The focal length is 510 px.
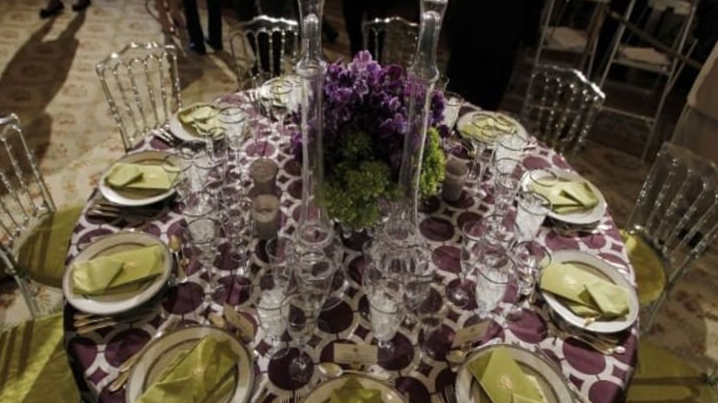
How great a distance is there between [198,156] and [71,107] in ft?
8.36

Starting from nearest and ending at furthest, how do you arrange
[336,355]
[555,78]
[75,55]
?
[336,355], [555,78], [75,55]

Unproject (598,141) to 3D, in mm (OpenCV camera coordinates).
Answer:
(1619, -407, 3469)

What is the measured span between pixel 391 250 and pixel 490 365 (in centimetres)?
36

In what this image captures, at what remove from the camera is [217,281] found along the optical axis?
4.29 ft

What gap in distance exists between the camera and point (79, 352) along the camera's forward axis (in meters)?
1.13

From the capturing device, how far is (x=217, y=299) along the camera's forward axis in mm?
1270

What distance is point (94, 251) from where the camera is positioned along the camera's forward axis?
4.45ft

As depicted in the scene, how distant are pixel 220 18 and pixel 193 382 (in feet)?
11.9

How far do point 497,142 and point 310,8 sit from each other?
2.73 feet

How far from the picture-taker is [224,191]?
151cm

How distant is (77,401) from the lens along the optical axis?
134 cm

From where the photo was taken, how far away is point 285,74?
2.28 meters

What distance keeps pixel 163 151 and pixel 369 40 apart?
8.73 ft

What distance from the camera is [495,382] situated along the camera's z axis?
110cm

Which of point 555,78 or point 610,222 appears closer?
point 610,222

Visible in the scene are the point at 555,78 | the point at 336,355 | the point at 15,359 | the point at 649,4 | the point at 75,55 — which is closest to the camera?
the point at 336,355

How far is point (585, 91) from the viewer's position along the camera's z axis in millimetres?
2115

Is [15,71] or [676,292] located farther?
[15,71]

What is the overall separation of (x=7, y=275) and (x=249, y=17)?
7.46 feet

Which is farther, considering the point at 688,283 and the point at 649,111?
the point at 649,111

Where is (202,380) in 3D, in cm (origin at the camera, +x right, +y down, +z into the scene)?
(-33, 38, 107)

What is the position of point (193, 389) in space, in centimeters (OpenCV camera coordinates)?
(-34, 39, 105)
